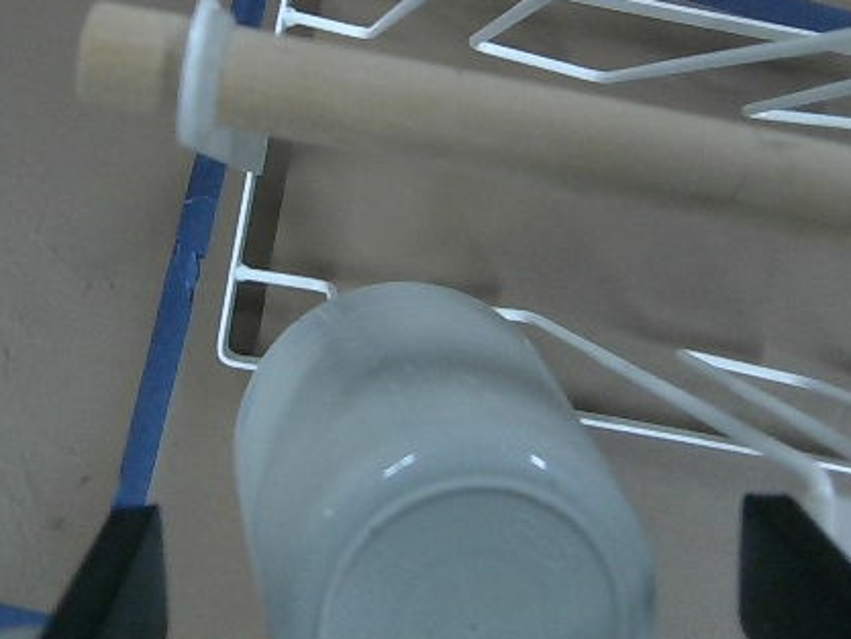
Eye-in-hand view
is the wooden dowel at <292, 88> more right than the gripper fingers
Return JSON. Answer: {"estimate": false}
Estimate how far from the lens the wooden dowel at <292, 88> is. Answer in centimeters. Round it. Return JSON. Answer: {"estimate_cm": 12}
